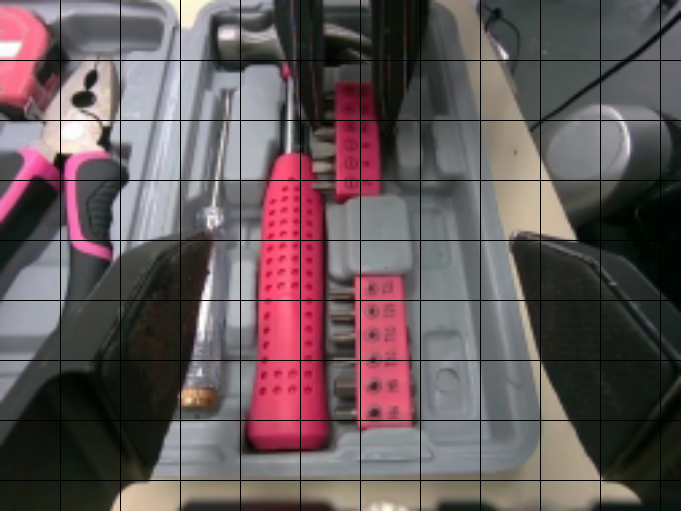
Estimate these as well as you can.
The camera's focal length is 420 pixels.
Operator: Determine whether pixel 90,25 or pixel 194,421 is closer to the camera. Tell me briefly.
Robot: Pixel 194,421.
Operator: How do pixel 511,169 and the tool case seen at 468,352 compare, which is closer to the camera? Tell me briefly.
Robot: the tool case seen at 468,352
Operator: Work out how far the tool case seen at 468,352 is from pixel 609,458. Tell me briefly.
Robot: Best guess: 76 mm.
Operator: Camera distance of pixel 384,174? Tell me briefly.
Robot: Somewhere near 169 mm.
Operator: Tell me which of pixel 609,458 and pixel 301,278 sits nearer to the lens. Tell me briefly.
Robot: Should be pixel 609,458.
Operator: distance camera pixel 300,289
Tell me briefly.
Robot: Somewhere near 137 mm.
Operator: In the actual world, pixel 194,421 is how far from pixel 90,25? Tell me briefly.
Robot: Estimated: 184 mm.
